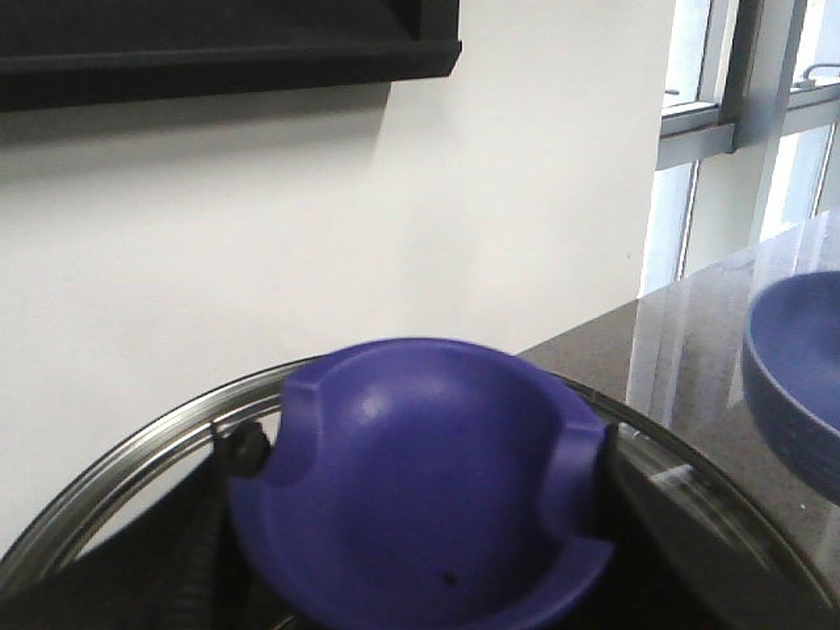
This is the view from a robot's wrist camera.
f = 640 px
The light blue bowl at (x=792, y=340) sits on which side of the fingers, left or right?
Answer: Right
Still short of the light blue bowl at (x=792, y=340) after the jaws advance 5.3in straight ahead?
Answer: Yep
